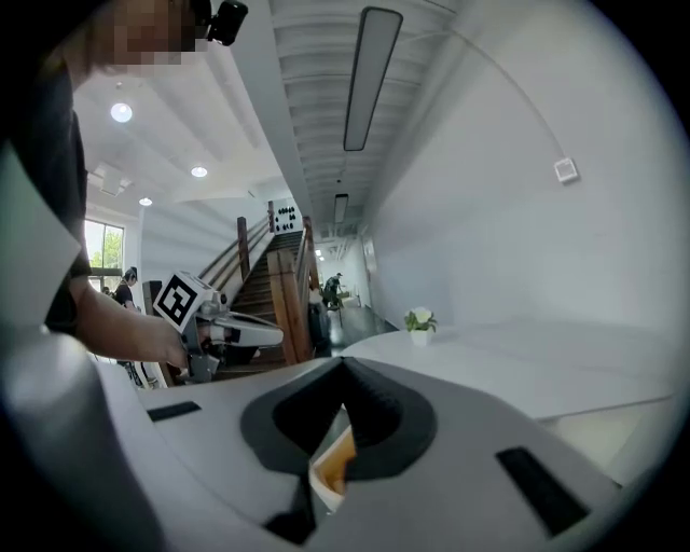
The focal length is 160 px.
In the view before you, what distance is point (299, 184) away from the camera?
6.751 feet

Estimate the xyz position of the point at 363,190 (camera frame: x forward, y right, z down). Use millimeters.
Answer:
(2860, 325, -1630)

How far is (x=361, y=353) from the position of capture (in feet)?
2.056

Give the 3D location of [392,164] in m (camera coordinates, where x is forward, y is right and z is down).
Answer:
(1.799, 0.592, -1.432)

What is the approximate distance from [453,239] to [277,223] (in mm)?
5451

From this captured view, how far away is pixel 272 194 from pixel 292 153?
469.7 cm

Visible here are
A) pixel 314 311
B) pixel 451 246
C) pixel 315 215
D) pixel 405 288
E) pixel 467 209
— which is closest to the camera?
pixel 467 209

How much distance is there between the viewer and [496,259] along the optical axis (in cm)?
76.2

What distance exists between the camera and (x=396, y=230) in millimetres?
2146

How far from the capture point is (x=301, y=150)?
1.623 metres

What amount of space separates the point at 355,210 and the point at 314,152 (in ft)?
6.763

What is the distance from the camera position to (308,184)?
2.384 m

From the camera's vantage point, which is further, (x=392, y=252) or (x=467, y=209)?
(x=392, y=252)

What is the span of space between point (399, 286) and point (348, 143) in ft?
6.269

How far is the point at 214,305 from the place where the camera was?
0.218 meters

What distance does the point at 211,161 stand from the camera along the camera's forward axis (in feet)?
11.314

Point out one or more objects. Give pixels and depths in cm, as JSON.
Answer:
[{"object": "wooden staircase", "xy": [275, 291], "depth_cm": 103.9}]

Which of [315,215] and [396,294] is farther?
[315,215]
